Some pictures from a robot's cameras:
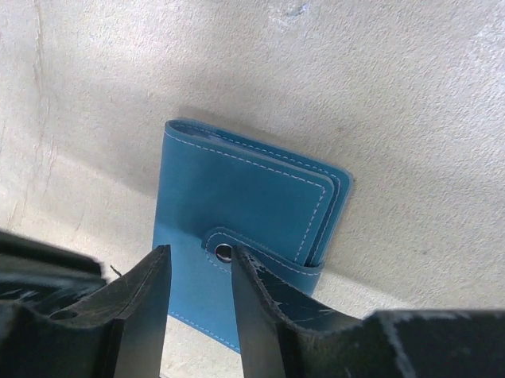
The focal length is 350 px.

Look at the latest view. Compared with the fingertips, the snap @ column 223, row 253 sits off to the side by 1.1 centimeters right.
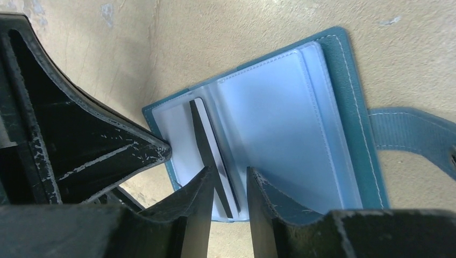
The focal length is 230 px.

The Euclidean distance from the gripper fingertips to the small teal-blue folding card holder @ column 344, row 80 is 8.4 centimeters.
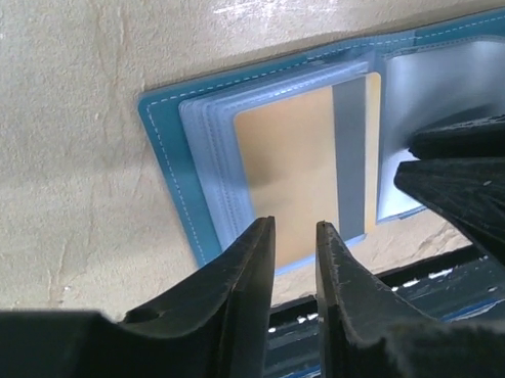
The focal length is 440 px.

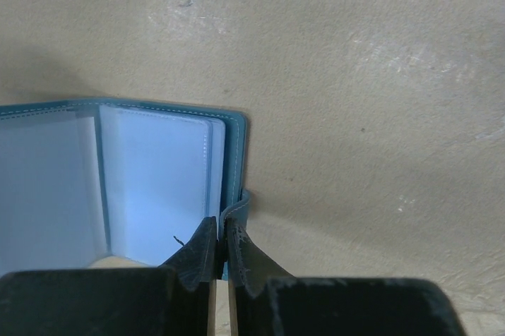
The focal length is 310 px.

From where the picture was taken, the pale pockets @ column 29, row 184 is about 14.5 centimeters away.
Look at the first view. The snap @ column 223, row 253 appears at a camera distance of 15.5 centimeters.
